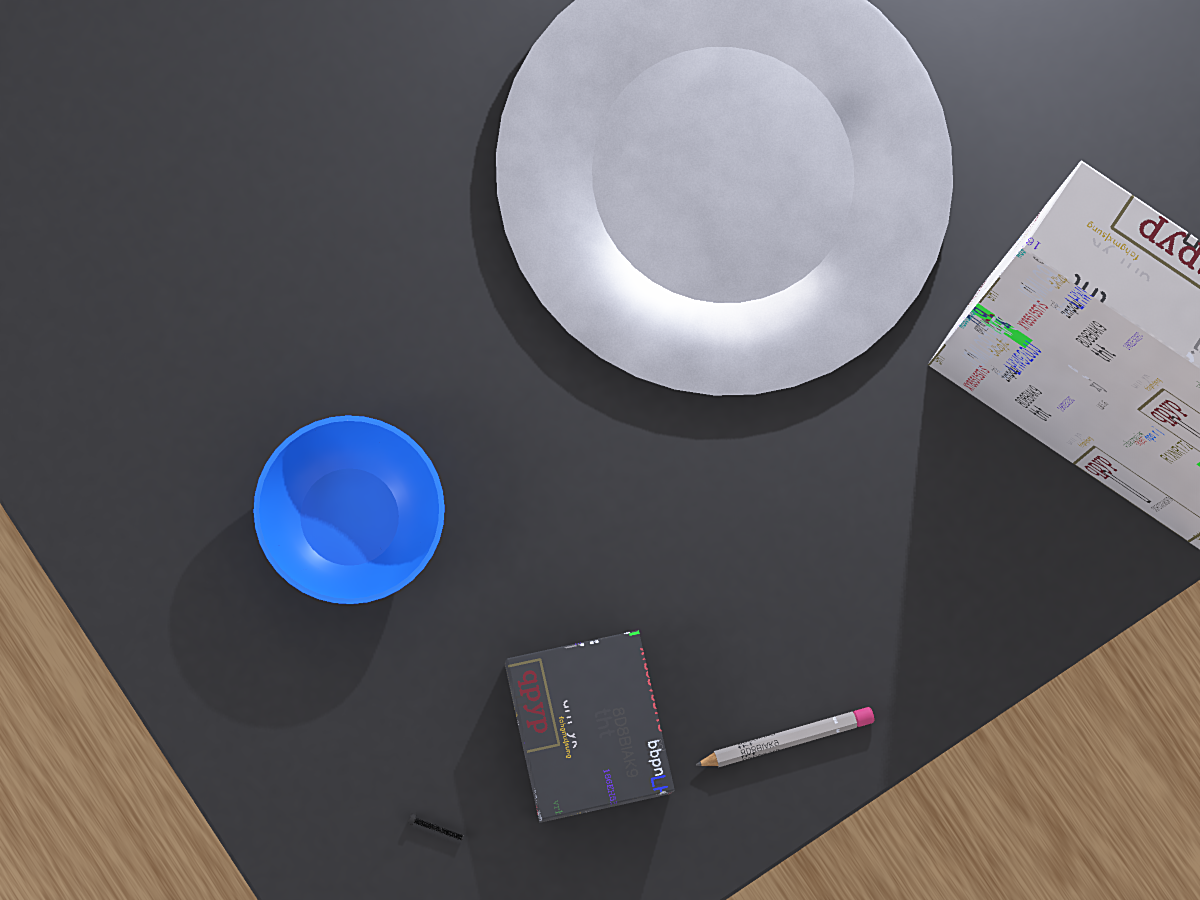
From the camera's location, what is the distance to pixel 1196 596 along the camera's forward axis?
2.999 metres

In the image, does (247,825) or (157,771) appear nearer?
(247,825)

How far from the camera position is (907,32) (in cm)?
211.6

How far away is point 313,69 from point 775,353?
0.312 meters

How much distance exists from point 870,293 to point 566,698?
29.3cm

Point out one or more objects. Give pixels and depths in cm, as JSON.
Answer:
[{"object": "box", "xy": [589, 726], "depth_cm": 200.9}, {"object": "pencil", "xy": [789, 738], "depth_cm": 203.7}]

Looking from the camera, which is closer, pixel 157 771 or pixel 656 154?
pixel 656 154

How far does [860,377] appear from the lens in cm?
208.1

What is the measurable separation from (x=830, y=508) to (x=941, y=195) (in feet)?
0.629

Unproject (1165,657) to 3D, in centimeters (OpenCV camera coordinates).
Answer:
(46.5, 17.1, 299.0)

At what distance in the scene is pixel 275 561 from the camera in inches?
79.15

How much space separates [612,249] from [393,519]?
20.0 centimetres

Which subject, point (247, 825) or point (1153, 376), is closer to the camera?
point (1153, 376)

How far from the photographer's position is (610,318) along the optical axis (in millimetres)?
2065

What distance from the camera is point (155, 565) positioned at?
6.692ft

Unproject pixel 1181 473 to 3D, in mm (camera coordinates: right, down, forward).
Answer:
(314, 13, 1960)

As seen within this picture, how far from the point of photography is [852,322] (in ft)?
6.800

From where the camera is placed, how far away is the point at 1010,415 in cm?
207.1
